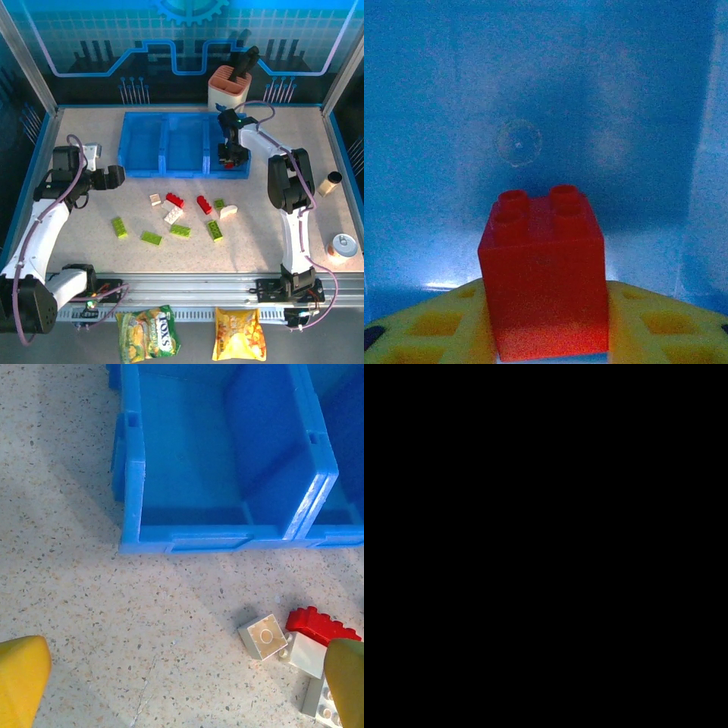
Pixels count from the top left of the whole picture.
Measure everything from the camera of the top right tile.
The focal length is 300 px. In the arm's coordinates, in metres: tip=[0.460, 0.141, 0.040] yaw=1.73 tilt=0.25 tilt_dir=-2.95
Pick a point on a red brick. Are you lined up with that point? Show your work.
Red brick: pixel (543, 273)
Where the gripper would land: (550, 295)
Gap right in the picture ≈ -0.001 m
Gap up in the picture ≈ 0.015 m
Picture right, in the arm's axes = (cos(yaw), sin(yaw)) = (cos(1.73), sin(1.73)) = (-0.159, 0.987)
Picture up, in the arm's axes = (-sin(yaw), cos(yaw)) = (-0.987, -0.159)
Move = gap right · picture right + gap up · picture up = -0.001 · (-0.159, 0.987) + 0.015 · (-0.987, -0.159) = (-0.015, -0.003) m
Goal = tip + move = (0.460, 0.141) + (-0.015, -0.003) = (0.445, 0.138) m
Distance to move = √((-0.015)² + (-0.003)²) = 0.015 m
Lined up (within 0.02 m)? 0.015 < 0.02, so yes
